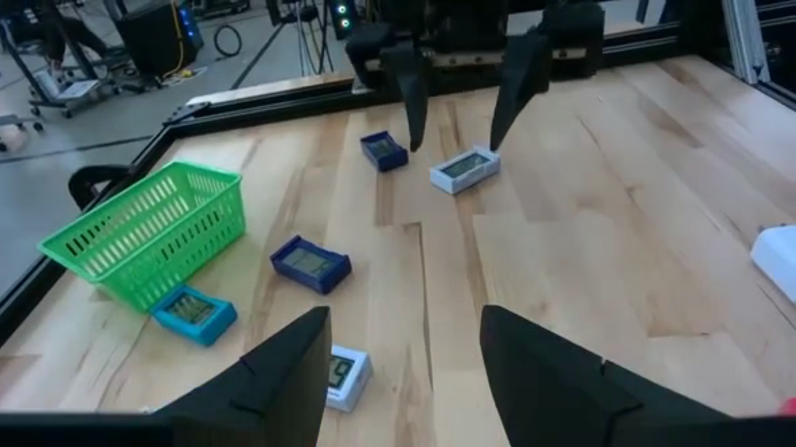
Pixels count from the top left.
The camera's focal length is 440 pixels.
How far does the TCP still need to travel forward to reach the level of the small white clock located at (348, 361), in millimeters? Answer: 134 mm
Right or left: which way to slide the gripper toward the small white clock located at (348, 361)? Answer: left
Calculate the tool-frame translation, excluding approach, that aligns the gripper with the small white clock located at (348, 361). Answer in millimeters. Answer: left 24 mm; down 106 mm
